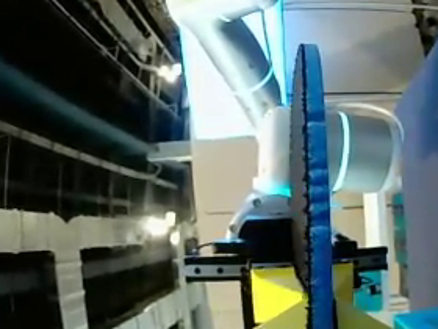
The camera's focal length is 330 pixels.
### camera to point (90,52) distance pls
About 4.64 m.

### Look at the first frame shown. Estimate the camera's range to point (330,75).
Around 2.25 m.

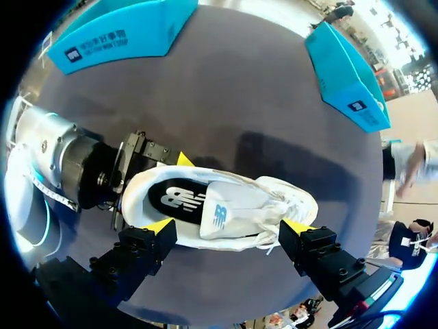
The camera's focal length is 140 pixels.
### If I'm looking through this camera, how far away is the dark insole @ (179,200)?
Estimated at 0.17 m.

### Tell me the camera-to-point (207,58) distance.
It's about 0.23 m away.

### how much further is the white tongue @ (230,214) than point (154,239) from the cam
The white tongue @ (230,214) sits 0.07 m further back.

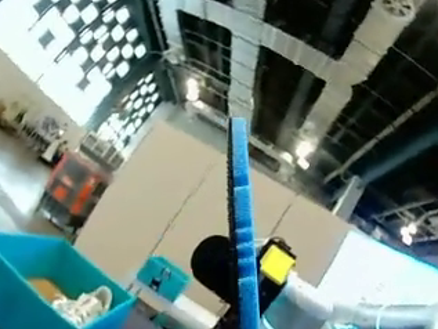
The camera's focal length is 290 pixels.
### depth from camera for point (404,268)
Approximately 1.67 m.

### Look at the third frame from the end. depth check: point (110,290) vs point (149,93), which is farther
It's point (149,93).

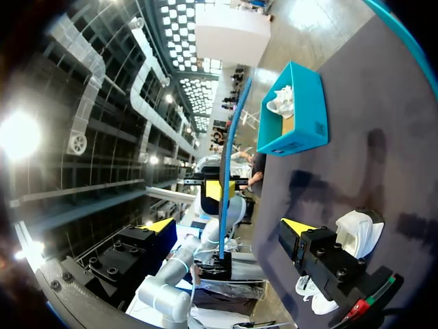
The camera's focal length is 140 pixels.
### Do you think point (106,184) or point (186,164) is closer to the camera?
The closer one is point (106,184).

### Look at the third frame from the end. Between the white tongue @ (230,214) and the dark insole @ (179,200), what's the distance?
About 0.07 m apart.

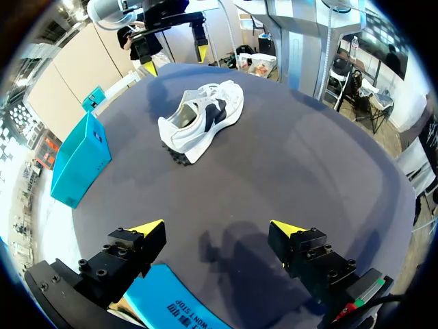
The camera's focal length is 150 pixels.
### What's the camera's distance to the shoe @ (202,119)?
0.30 m from the camera.

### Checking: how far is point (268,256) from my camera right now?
Point (268,256) sits about 0.21 m away.

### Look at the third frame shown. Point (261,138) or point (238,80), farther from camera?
The farther one is point (261,138).

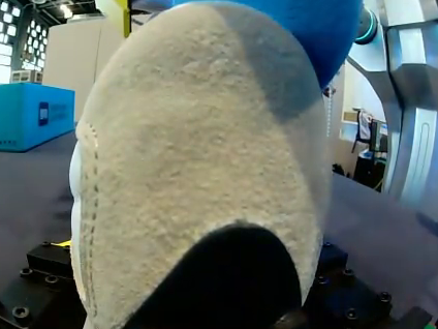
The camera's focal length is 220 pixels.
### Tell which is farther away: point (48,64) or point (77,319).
It's point (48,64).

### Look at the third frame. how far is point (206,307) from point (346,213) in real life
Looks like 4.79 m.

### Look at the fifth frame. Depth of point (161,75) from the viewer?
Maybe 0.74 m.

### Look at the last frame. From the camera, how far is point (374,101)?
Depth: 2.28 m.

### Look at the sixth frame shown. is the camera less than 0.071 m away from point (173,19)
Yes.

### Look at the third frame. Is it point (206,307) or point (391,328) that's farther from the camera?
It would be point (206,307).

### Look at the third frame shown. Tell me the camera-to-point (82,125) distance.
About 6.95 m.

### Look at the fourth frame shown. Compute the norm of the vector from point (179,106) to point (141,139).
Best guess: 3.00 m.

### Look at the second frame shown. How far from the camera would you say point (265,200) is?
About 0.15 m.

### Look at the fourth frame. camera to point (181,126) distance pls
Roughly 7.49 m.

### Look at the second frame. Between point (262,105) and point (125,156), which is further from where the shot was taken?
It's point (262,105).

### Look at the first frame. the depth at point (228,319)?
Estimated at 2.40 m.

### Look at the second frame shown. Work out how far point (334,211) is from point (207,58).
Best guess: 0.48 m.

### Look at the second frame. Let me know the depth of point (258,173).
The depth is 0.25 m.

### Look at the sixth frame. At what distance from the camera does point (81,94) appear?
Somewhere near 2.02 m.

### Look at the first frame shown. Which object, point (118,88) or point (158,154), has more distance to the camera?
Point (158,154) sits farther back.

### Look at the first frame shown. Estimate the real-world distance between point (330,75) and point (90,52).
Around 3.87 m, point to point.

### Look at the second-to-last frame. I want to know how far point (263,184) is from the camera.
0.28 m.

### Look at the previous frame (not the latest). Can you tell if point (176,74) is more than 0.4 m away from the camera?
Yes.

